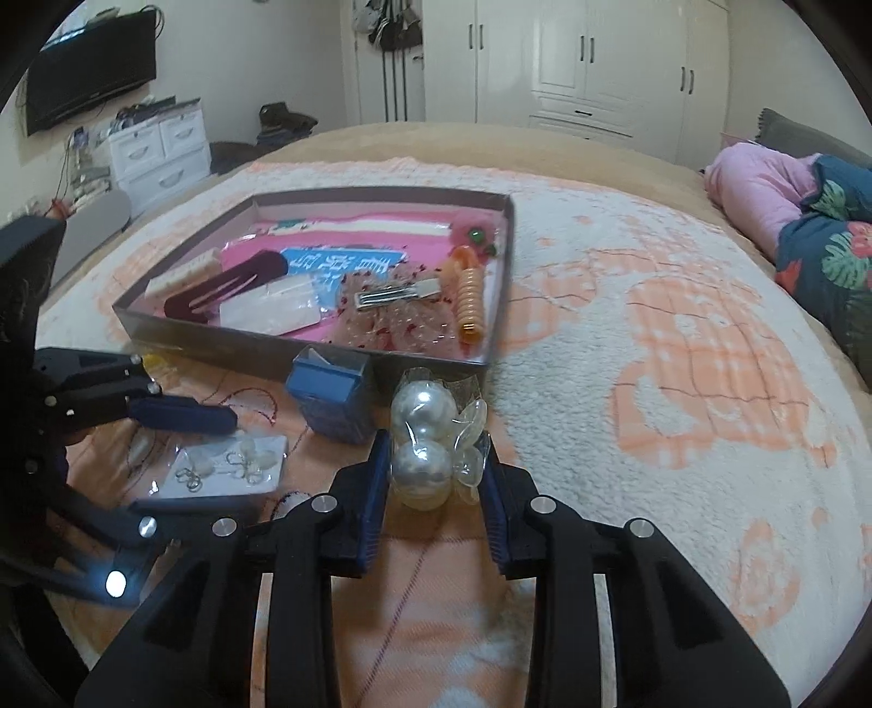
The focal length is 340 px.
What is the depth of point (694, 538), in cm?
9.6
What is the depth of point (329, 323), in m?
0.21
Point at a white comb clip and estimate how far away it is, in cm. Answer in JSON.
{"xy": [425, 288], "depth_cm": 18.1}
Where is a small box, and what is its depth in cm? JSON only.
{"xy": [331, 394], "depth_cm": 12.4}
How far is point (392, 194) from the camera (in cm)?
30.8
